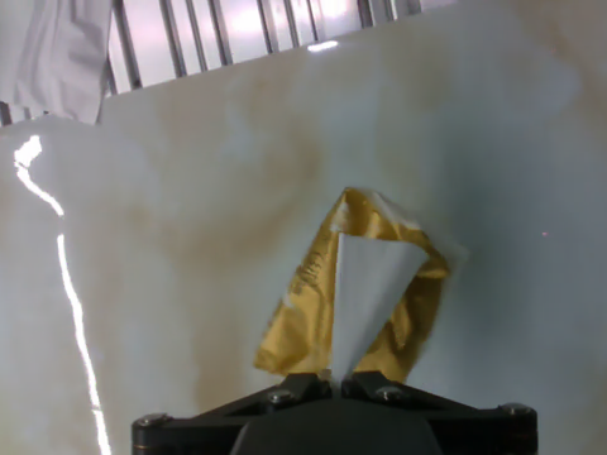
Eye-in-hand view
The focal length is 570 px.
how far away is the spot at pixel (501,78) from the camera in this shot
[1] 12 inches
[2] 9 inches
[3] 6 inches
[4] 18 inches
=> 4
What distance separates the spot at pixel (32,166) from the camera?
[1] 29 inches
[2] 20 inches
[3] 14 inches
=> 2
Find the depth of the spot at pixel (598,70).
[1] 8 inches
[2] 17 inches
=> 2
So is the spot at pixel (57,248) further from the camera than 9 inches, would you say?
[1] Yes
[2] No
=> 1
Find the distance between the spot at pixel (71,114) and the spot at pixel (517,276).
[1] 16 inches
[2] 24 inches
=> 1
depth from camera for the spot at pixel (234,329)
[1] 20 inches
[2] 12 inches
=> 1
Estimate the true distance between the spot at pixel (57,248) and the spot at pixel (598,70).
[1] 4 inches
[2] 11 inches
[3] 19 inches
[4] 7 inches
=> 3
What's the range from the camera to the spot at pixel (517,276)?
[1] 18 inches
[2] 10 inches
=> 1
